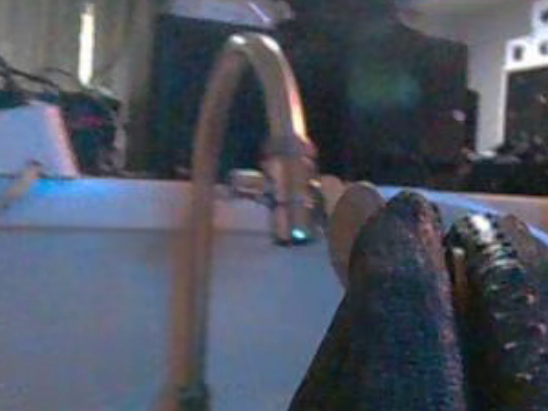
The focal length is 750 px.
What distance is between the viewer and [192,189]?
0.531 m

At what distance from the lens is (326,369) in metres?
0.067

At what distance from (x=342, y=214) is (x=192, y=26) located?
592mm

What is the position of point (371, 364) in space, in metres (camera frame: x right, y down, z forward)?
(0.008, 0.014, 0.063)

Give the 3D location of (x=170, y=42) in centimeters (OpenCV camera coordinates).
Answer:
(-9.0, -14.4, 66.2)

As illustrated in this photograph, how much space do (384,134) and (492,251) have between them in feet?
2.003

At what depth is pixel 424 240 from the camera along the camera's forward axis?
8.1cm

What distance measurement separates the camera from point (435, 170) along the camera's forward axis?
0.698 metres

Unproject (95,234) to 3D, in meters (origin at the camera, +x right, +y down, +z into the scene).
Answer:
(-0.125, 0.021, 0.545)

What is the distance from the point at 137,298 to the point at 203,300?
0.053 meters

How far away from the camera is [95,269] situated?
0.547 metres

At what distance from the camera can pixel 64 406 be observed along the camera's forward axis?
21.75 inches

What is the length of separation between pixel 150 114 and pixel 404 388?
24.30 inches

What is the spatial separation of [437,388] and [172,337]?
1.718ft

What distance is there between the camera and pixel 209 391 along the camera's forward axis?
0.540 metres

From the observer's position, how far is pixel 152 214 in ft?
1.815

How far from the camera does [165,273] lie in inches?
22.20
